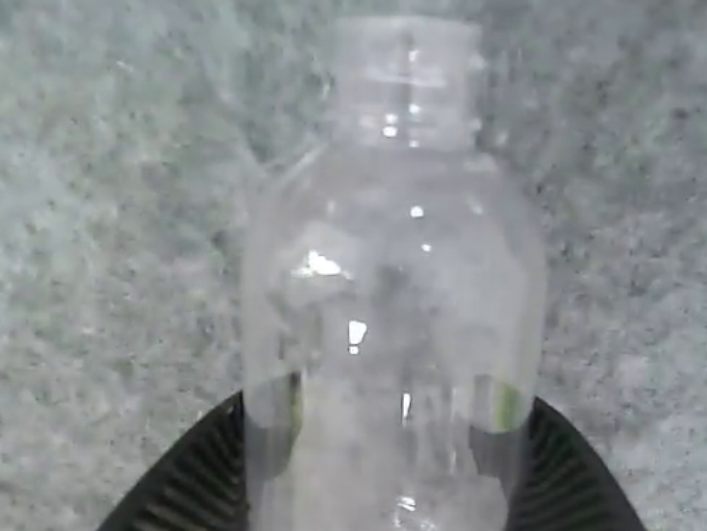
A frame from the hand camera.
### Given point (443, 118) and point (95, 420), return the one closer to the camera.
Weighing point (443, 118) against point (95, 420) for camera distance, the nearer is point (443, 118).

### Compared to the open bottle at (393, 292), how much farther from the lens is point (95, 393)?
Compared with the open bottle at (393, 292), point (95, 393) is farther from the lens by 2.3 centimeters.

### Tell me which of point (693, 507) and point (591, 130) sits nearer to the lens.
In the depth comparison of point (693, 507) and point (591, 130), the closer one is point (591, 130).

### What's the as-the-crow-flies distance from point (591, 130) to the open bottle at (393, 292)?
From point (591, 130) to the open bottle at (393, 292) it is 5.6 centimeters.

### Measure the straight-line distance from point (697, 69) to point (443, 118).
The vector from point (697, 69) to point (443, 118) has a length of 5.7 centimeters.

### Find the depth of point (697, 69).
Relative to the camera, point (697, 69) sits at a depth of 13.4 centimeters.

